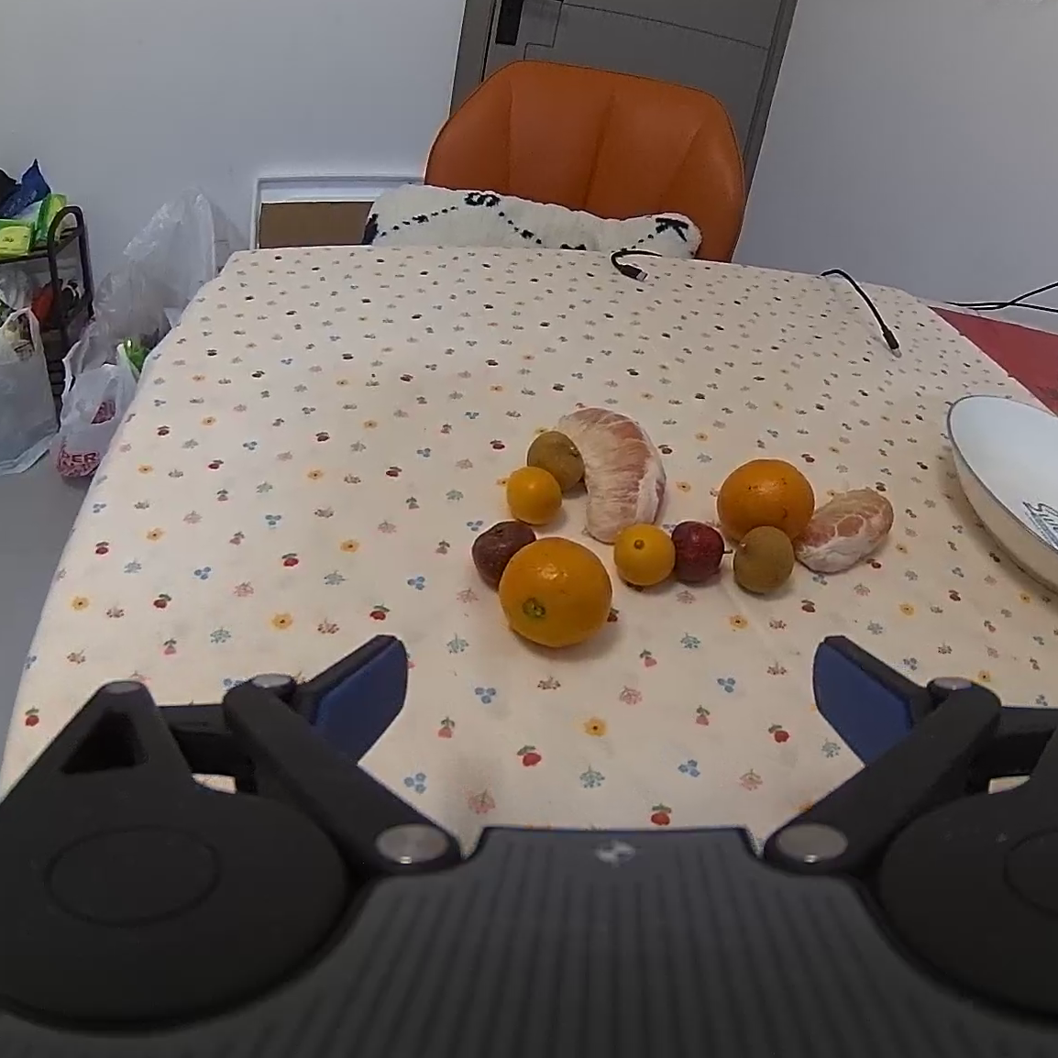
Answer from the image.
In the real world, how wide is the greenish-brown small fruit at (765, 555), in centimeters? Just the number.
2.6

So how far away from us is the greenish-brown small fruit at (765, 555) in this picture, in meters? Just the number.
0.281

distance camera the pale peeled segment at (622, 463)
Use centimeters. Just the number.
32.2

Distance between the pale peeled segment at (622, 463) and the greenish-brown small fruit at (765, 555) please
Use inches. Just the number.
3.2

